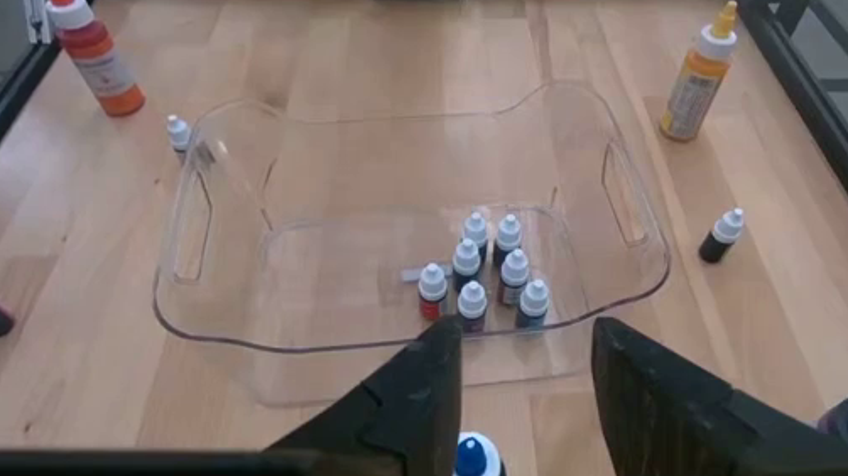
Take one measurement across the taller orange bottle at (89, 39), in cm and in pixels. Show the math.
True size: about 3.4 cm
Endpoints: (68, 53), (105, 29)
Size in the image = sqrt((105 - 68)^2 + (53 - 29)^2) = 44 px
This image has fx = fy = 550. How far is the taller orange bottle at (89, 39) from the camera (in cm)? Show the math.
Depth = focal length * true size / size in the image = 550 * 3.4 / 44 = 42.5 cm
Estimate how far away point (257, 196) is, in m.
0.400
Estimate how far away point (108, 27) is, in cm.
55.9
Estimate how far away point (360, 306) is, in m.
0.378
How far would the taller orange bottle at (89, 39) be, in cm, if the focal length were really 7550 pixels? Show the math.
Depth = focal length * true size / size in the image = 7550 * 3.4 / 44 = 583.4 cm
